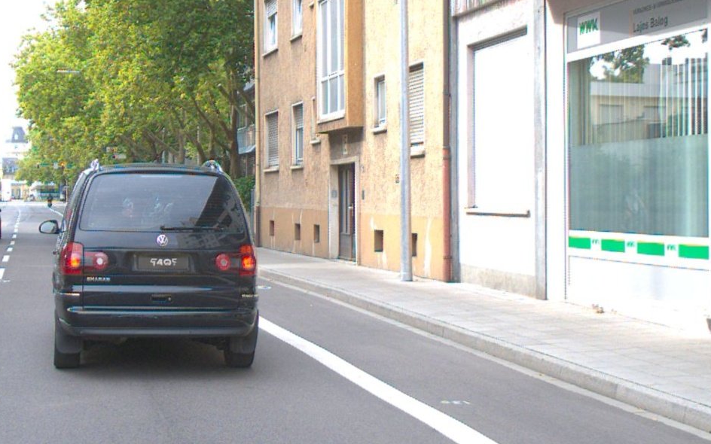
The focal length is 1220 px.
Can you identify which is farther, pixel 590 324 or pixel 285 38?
pixel 285 38

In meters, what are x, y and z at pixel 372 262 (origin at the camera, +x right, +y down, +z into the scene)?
(0.31, 0.72, 23.29)

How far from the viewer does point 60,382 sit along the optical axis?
378 inches

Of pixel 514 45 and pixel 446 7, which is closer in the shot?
pixel 514 45

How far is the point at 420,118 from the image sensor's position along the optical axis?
20688mm

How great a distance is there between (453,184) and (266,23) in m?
15.1

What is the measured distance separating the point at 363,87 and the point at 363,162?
1.39m

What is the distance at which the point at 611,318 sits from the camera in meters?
13.5

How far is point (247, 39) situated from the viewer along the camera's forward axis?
1582 inches

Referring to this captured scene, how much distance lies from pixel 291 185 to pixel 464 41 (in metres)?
11.8

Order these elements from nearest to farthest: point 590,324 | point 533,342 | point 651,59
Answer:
point 533,342 → point 590,324 → point 651,59

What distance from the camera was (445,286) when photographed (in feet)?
58.9

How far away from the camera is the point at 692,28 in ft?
40.9

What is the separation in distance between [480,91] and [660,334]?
275 inches

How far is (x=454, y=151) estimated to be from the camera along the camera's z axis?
18.9 metres

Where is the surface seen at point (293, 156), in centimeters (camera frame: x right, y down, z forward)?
(-152, -153, 2969)

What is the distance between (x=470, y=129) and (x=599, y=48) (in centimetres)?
429

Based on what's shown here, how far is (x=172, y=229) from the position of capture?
941 cm

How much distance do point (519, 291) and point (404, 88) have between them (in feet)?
13.3

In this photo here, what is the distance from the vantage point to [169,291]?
9391 millimetres

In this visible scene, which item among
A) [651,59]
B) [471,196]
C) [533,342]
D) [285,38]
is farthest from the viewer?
[285,38]

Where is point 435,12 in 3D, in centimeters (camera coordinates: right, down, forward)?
(127, -321, 1969)

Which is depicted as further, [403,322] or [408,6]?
[408,6]
